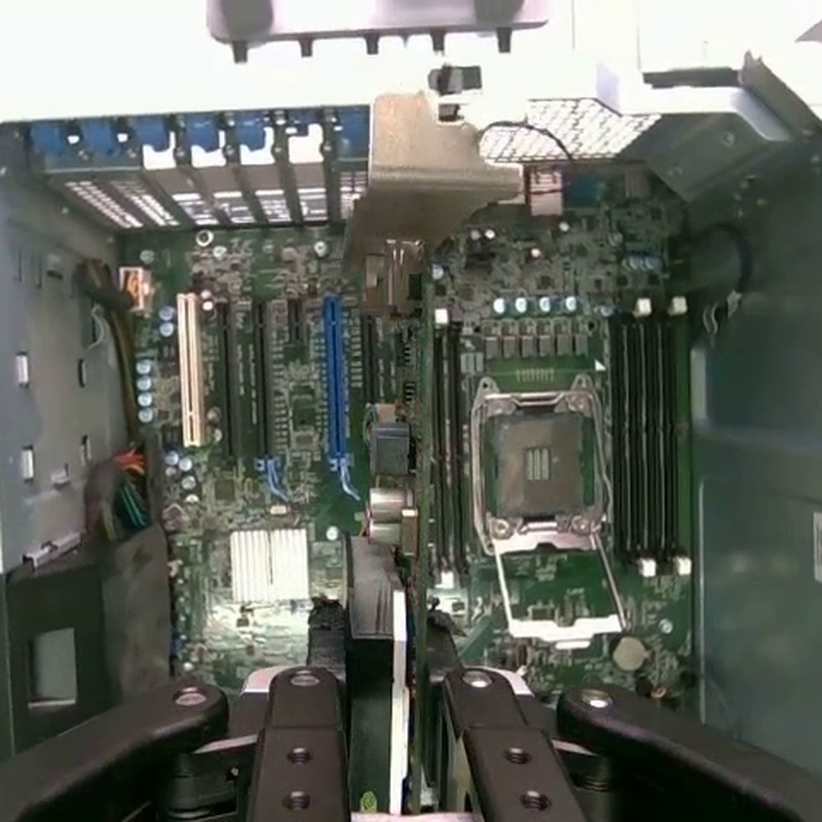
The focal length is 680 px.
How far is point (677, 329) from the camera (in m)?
0.39
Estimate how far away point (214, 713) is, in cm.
9.5
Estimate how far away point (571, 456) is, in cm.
39.2
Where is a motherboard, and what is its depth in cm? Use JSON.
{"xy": [512, 410], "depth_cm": 39.0}
